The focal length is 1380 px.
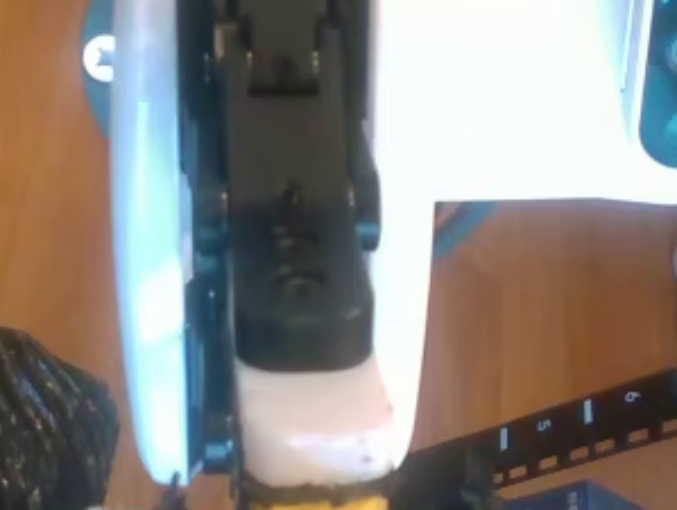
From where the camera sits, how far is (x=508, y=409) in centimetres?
232.6

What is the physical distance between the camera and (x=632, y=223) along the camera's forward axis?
284.3cm

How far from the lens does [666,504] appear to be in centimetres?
259.6

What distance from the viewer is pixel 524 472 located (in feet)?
1.948

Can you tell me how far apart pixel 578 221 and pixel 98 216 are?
45.28 inches

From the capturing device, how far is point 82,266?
179.9 centimetres

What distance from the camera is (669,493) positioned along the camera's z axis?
261.6 cm

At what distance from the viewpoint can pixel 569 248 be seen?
2.632m

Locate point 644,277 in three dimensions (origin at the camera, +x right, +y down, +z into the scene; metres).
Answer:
(0.623, 0.046, 2.814)

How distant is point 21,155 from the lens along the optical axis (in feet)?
5.844

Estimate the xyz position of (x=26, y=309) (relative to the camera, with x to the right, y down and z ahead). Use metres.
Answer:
(-0.387, 0.067, 1.712)

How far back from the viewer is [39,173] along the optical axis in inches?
70.63

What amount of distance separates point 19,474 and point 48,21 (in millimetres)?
1361

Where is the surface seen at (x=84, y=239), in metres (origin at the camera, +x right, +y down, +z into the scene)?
(-0.334, -0.021, 1.816)
